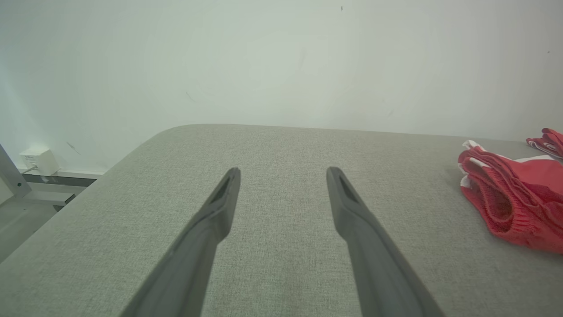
Which is the more distant of point (388, 192) and point (416, 224)?
point (388, 192)
Depth reading at the garment @ (516, 199)? I need it in meters. Number only.
0.207
For this image, is point (394, 107) less than 1 meter away from the camera?
Yes.
depth of point (70, 213)
I need it in meters. Number only.
0.262
Compute the depth of point (354, 213) in camera coordinates. I need it in meters. Number only.
0.082
Find the depth of point (285, 299). I need it in meters. Number only.
0.177
Tell me the distance from the viewpoint to point (422, 241). I need it in meters. Number only.
0.220
